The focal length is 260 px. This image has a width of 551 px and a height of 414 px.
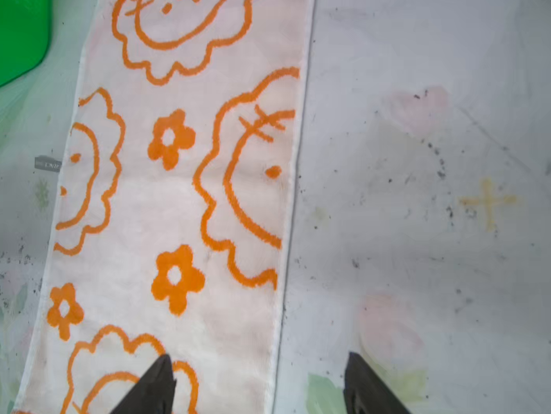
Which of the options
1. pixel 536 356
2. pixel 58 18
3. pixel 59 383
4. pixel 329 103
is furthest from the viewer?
pixel 58 18

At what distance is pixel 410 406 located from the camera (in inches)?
6.02

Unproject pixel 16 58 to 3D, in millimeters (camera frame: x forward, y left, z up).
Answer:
(293, 302, 162)

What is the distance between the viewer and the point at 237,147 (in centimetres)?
21.0

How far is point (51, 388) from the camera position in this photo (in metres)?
0.235

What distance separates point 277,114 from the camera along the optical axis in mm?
204

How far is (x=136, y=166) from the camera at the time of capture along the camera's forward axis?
0.240 m

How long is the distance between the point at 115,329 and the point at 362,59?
28.5 centimetres

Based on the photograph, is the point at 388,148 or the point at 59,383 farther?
the point at 59,383

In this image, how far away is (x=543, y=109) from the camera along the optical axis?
157 millimetres

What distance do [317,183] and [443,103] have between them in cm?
8.8

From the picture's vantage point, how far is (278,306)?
0.183 metres

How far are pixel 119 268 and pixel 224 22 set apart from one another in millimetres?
224

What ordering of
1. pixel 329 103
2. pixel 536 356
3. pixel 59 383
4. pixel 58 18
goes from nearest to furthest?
1. pixel 536 356
2. pixel 329 103
3. pixel 59 383
4. pixel 58 18

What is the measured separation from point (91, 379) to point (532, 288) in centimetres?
32.9

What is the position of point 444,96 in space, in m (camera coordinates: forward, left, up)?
(0.172, -0.104, 0.064)

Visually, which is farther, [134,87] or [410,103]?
[134,87]

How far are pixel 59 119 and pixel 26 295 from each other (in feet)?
0.605

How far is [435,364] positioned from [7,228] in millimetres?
433

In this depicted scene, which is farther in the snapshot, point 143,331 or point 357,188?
point 143,331

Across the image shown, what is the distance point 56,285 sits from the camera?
0.251 metres

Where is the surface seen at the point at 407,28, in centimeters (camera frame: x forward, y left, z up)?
(18.5, -8.7, 11.0)

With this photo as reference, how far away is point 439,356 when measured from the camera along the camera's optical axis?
153 millimetres
